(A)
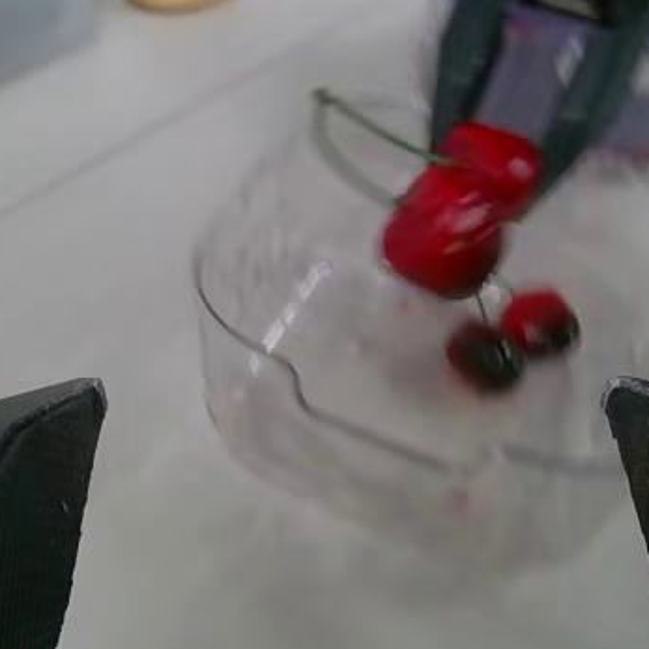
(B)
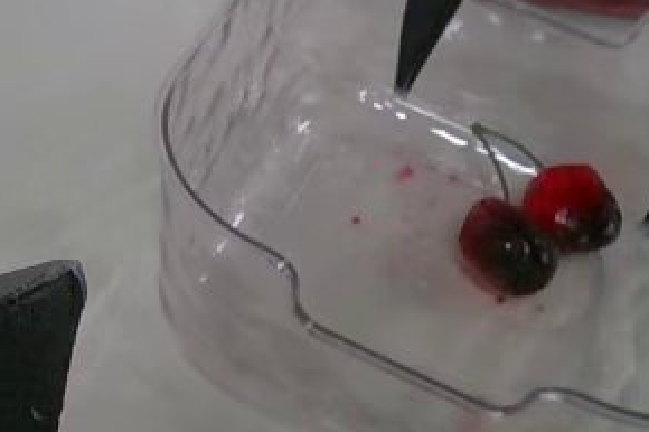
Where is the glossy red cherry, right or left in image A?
Right
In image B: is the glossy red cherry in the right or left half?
Right
